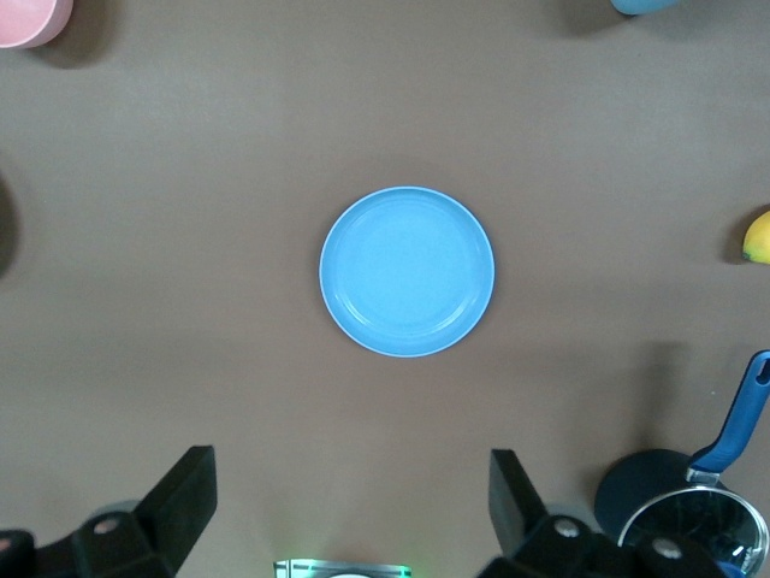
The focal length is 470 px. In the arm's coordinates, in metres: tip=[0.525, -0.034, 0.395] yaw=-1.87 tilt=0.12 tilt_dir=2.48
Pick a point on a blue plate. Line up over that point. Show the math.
Blue plate: pixel (407, 261)
Spot straight below the gripper: (389, 267)
Gap right in the image ≈ 0.021 m
Gap up in the image ≈ 0.006 m
Image right, in the arm's axes = (cos(yaw), sin(yaw)) = (cos(-1.87), sin(-1.87)) = (-0.295, -0.956)
Image up, in the arm's axes = (-sin(yaw), cos(yaw)) = (0.956, -0.295)
Move = gap right × image right + gap up × image up = 0.021 × (-0.295, -0.956) + 0.006 × (0.956, -0.295) = (0.000, -0.022) m
Goal = tip + move = (0.525, -0.034) + (0.000, -0.022) = (0.525, -0.056) m
Distance to move = √(0.000² + (-0.022)²) = 0.022 m
Lined up before moving (within 0.02 m)? 0.022 ≥ 0.02, so no
